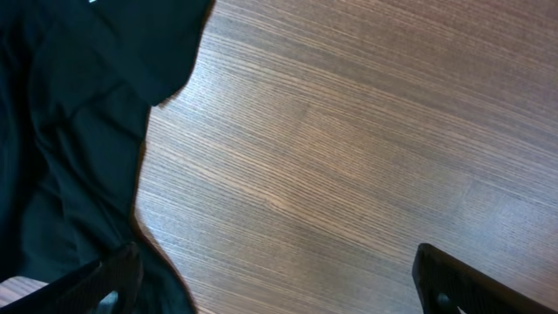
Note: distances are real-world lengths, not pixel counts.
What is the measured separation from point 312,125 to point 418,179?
10.8 centimetres

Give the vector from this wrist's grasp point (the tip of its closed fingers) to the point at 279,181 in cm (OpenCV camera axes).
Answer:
(0.1, -1.1, 16.4)

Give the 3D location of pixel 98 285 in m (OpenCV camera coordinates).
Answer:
(-0.048, 0.034, 0.074)

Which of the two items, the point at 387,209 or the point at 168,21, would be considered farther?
the point at 387,209

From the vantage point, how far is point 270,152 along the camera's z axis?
256 millimetres

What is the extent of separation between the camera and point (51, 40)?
9.34 inches

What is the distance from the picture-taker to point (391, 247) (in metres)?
0.265

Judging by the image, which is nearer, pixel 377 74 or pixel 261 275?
pixel 377 74

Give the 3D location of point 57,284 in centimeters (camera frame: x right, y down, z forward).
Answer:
(-5.2, 3.0, 6.6)

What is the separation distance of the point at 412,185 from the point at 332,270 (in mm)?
110

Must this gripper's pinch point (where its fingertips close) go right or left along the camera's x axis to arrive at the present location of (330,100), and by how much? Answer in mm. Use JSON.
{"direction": "right", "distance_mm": 46}

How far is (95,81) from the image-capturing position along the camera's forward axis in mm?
242

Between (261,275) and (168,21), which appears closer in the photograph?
(168,21)

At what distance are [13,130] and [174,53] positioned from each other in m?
0.145

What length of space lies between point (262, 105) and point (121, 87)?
12.4 cm

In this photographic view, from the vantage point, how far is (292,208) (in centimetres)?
26.2

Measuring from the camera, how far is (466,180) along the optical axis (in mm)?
254

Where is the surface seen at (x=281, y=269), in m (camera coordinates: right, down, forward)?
(0.002, 0.108, 0.271)

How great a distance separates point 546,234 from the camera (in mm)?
259

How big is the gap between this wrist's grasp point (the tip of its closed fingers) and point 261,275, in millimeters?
195

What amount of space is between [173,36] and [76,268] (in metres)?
0.231

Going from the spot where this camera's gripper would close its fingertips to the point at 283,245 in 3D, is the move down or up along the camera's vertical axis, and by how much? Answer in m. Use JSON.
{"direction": "down", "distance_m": 0.049}

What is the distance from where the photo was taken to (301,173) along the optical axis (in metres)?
0.257

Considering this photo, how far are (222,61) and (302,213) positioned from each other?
0.153 metres

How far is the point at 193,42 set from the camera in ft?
0.794
